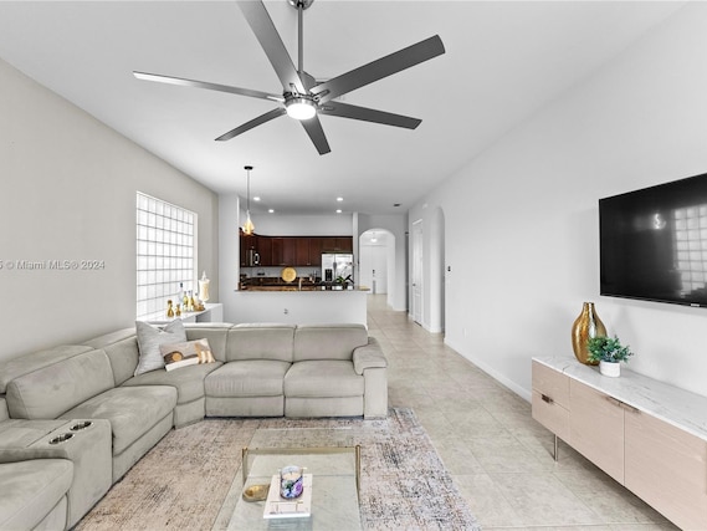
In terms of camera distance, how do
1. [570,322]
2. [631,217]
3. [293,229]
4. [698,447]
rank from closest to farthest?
[698,447]
[631,217]
[570,322]
[293,229]

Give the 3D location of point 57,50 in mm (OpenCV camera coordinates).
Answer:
(-1968, -1429, 2245)

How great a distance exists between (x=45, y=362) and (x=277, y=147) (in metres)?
3.00

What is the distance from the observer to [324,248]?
942 cm

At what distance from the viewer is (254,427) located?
303 cm

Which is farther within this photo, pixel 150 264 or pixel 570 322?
pixel 150 264

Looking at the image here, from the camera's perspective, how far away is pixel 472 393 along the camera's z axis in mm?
3855

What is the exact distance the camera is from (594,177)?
106 inches

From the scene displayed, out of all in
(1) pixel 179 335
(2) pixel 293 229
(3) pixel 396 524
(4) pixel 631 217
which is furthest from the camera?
(2) pixel 293 229

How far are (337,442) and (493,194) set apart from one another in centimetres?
328

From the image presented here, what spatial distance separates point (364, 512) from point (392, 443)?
823mm

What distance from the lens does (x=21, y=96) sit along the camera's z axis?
98.5 inches

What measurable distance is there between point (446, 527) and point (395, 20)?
2844 millimetres

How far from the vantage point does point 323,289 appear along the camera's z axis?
21.8 feet

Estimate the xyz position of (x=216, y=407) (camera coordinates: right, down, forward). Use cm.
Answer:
(-125, 129, 312)

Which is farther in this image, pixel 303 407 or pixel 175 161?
pixel 175 161

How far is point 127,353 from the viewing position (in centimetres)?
308

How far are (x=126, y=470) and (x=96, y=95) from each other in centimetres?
292

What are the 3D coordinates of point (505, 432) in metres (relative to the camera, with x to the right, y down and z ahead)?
(1.28, 1.41, 2.99)

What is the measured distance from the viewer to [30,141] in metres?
2.59

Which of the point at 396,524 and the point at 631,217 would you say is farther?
the point at 631,217

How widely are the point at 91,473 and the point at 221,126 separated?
2.99 meters

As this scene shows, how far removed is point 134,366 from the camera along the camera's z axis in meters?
3.14
